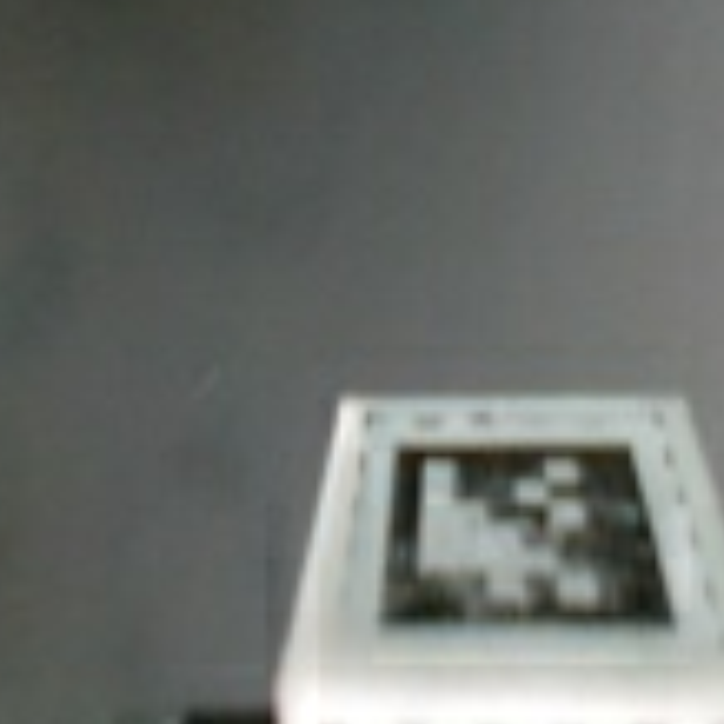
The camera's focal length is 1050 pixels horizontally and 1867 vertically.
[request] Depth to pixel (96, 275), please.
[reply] ~0.176 meters
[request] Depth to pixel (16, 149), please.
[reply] ~0.173 meters
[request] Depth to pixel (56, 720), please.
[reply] ~0.195 meters
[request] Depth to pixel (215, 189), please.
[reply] ~0.171 meters
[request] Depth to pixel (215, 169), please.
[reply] ~0.170 meters
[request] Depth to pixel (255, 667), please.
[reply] ~0.189 meters
